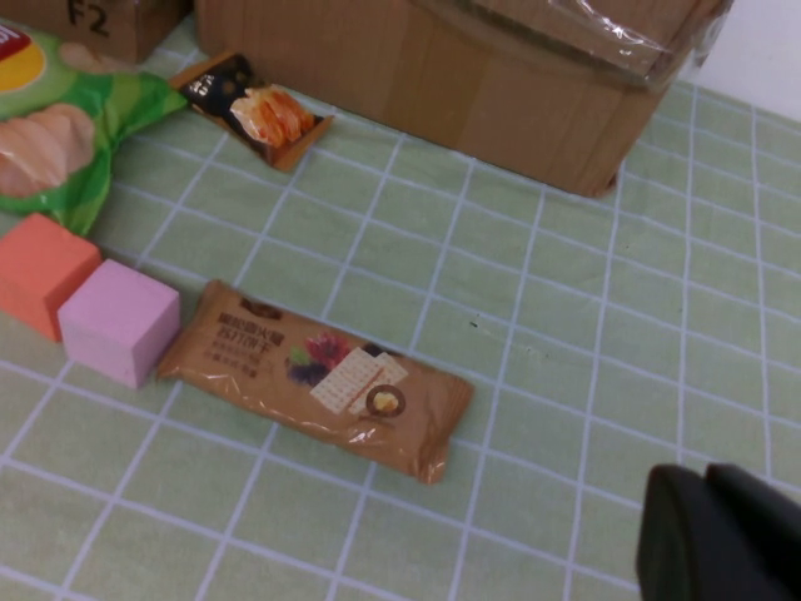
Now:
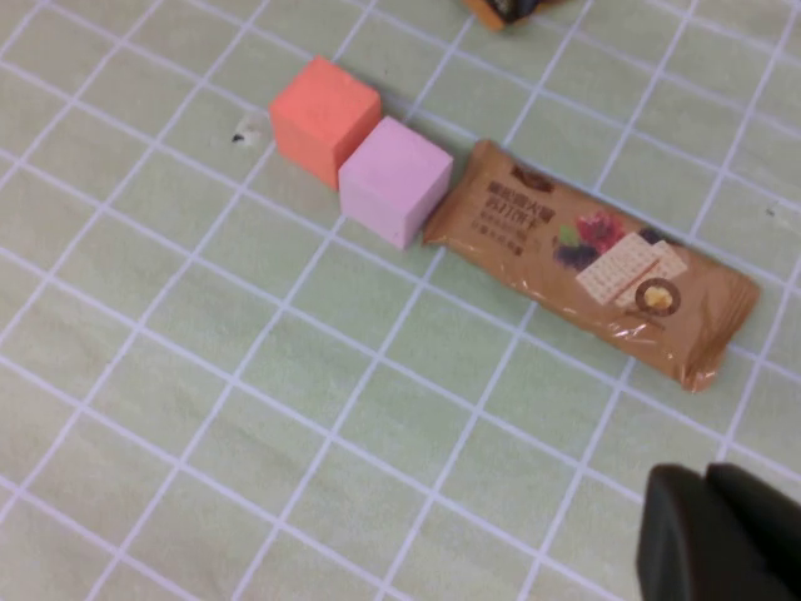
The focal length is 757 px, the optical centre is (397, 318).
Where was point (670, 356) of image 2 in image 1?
[401, 450]
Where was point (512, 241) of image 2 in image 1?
[246, 365]
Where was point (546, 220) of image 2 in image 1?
[277, 344]
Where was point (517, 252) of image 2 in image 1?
[252, 374]
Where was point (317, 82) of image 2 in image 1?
[33, 233]
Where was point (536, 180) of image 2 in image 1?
[265, 310]
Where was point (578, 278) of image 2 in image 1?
[313, 392]
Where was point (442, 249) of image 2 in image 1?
[178, 383]
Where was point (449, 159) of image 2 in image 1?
[175, 294]
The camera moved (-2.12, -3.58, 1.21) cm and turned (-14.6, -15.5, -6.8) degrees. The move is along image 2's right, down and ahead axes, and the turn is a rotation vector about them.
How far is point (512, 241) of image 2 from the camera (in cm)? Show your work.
In image 1: (246, 365)
Lens distortion: small
Corrected for the turn = (246, 365) rotated by (14.6, 15.5, 6.8) degrees = (460, 164)
Shift in y = 164 - 241 = -77 px
Pixels from centre = 164 - 318 = -154 px
Depth = (focal length * move down - pixels from centre * move ahead) / shift = (757 * (-3.58) - (-154) * 1.21) / (-77) = (-2710.06 - (-186.34)) / (-77) = -2523.72 / (-77) = 32.8 cm
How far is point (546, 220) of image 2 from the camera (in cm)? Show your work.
In image 1: (277, 344)
Lens distortion: small
Corrected for the turn = (277, 344) rotated by (14.6, 15.5, 6.8) degrees = (493, 146)
Shift in y = 146 - 220 = -74 px
Pixels from centre = 146 - 318 = -172 px
Depth = (focal length * move down - pixels from centre * move ahead) / shift = (757 * (-3.58) - (-172) * 1.21) / (-74) = (-2710.06 - (-208.12)) / (-74) = -2501.94 / (-74) = 33.8 cm
